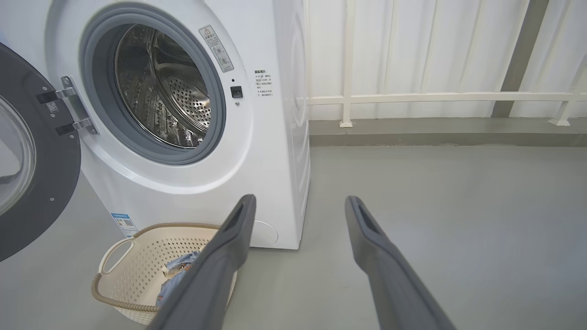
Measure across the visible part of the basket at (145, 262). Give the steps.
True size ≈ 22.2 cm
Endpoints: (113, 306), (175, 222)
Apparent size = sqrt((175 - 113)^2 + (306 - 222)^2) = 104 px
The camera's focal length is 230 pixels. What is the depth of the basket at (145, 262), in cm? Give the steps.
Distance from the camera = focal length * true size / apparent size = 230 * 22.2 / 104 = 49.1 cm
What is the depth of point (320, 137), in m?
1.17
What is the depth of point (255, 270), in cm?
59.7
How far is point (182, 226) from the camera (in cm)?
59.8
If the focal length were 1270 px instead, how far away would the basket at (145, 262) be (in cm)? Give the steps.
Distance from the camera = focal length * true size / apparent size = 1270 * 22.2 / 104 = 271.1 cm
